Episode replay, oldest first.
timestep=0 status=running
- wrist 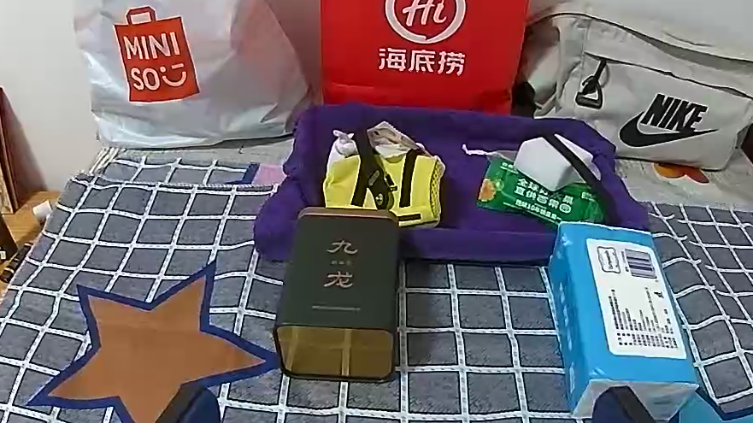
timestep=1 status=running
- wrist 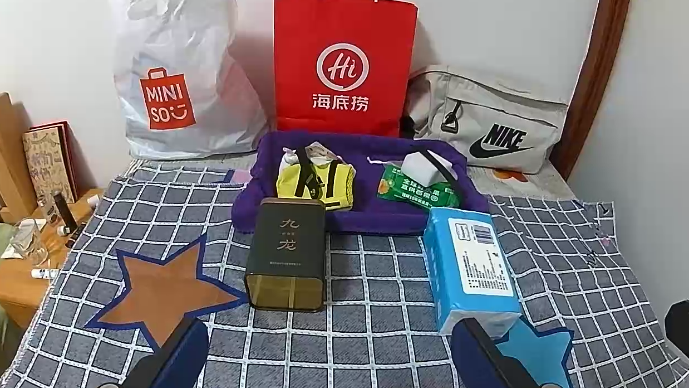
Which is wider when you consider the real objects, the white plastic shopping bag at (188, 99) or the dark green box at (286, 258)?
the white plastic shopping bag
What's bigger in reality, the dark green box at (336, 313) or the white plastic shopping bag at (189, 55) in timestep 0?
the white plastic shopping bag
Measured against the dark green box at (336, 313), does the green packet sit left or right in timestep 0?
right
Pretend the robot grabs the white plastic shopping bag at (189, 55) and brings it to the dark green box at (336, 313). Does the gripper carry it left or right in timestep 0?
right
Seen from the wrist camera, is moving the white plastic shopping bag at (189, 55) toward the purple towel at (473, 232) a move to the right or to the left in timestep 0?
right
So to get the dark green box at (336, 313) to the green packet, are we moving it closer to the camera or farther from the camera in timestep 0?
farther
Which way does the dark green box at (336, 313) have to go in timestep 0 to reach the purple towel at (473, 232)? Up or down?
up
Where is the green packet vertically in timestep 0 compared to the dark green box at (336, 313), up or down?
up
